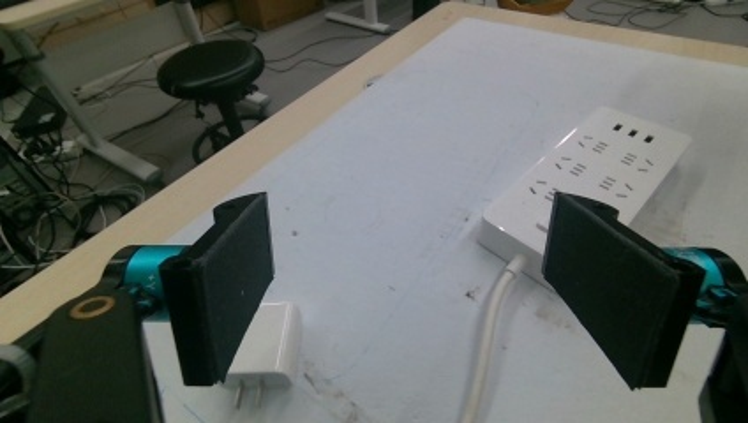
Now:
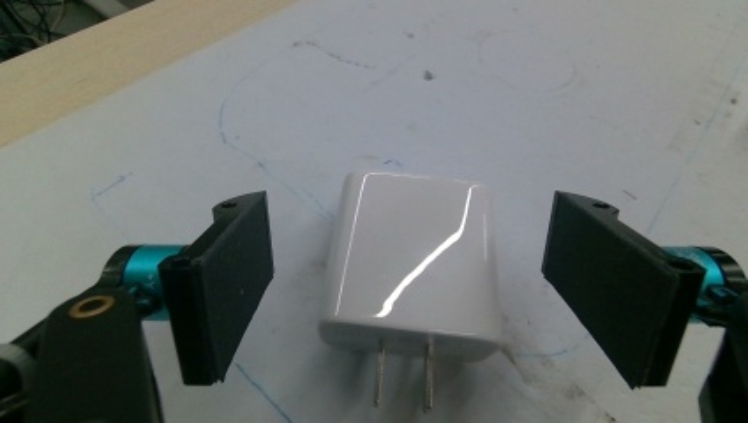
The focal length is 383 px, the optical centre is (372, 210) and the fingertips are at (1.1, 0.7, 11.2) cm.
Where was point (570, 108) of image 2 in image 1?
[370, 240]
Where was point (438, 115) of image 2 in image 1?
[295, 258]
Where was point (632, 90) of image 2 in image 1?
[409, 222]
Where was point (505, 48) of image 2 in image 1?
[342, 206]
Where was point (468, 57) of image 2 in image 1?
[319, 216]
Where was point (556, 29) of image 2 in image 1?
[375, 186]
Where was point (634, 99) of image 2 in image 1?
[409, 227]
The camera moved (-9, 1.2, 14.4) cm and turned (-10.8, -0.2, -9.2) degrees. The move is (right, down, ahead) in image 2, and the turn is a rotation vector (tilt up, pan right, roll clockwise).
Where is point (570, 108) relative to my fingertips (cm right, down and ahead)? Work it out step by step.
In image 1: (370, 240)
Lens distortion: small
With the camera's turn undone = (370, 240) rotated by (10.8, 0.2, 9.2) degrees = (372, 167)
Disparity in x = 372 - 570 = -198 px
Pixels from centre = 372 - 372 = 0 px
Depth = (focal length * move right - pixels from centre * move ahead) / disparity = (383 * (-9) - 0 * 14.4) / (-198) = (-3447 - 0) / (-198) = -3447 / (-198) = 17.4 cm
Right of the camera = (x - centre x) * depth / focal length = (570 - 372) * 17.4 / 383 = 9.0 cm
Down from the camera = (y - centre y) * depth / focal length = (108 - 210) * 17.4 / 383 = -4.6 cm
Offset = (right, down, depth) - fingertips = (9.0, -4.6, 17.4) - (1.1, 0.7, 11.2) = (7.9, -5.3, 6.2) cm
Between the fingers? no
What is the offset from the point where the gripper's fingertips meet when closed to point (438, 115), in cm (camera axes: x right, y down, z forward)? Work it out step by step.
In image 1: (295, 258)
Lens distortion: small
With the camera's turn undone = (295, 258) rotated by (10.8, 0.2, 9.2) degrees = (296, 173)
Disparity in x = 296 - 438 = -142 px
Pixels from centre = 296 - 372 = -76 px
Depth = (focal length * move right - pixels from centre * move ahead) / disparity = (383 * (-9) - (-76) * 14.4) / (-142) = (-3447 - (-1094.4)) / (-142) = -2352.6 / (-142) = 16.6 cm
Right of the camera = (x - centre x) * depth / focal length = (438 - 372) * 16.6 / 383 = 2.9 cm
Down from the camera = (y - centre y) * depth / focal length = (115 - 210) * 16.6 / 383 = -4.1 cm
Offset = (right, down, depth) - fingertips = (2.9, -4.1, 16.6) - (1.1, 0.7, 11.2) = (1.8, -4.8, 5.4) cm
Between the fingers? no
